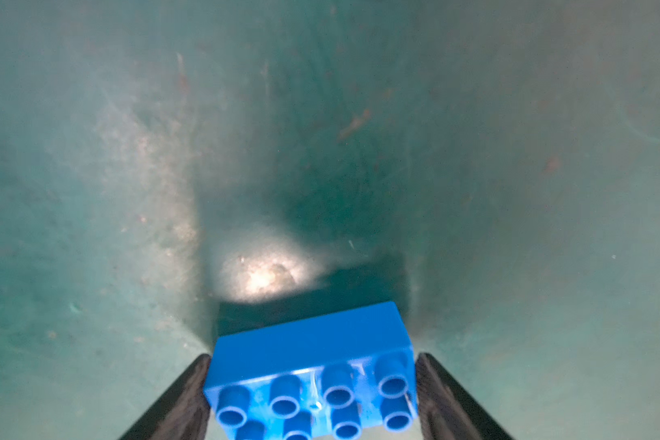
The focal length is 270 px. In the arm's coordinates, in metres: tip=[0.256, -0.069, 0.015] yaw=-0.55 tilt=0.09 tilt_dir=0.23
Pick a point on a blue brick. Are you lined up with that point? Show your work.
Blue brick: at (308, 380)
Where the gripper would land: (314, 376)
Offset right in the image ~ -0.003 m
Offset up in the image ~ 0.016 m
Image right, in the arm's axes = (cos(yaw), sin(yaw)) = (cos(-0.55), sin(-0.55)) = (0.853, -0.523)
Image up, in the arm's axes = (-sin(yaw), cos(yaw)) = (0.523, 0.853)
Move = offset right * image right + offset up * image up = -0.003 * (0.853, -0.523) + 0.016 * (0.523, 0.853) = (0.006, 0.015) m
Goal = tip + move = (0.256, -0.069) + (0.006, 0.015) = (0.262, -0.054) m
Length of the move = sqrt(0.006**2 + 0.015**2) = 0.016 m
Lined up (within 0.02 m)? 0.016 < 0.02, so yes
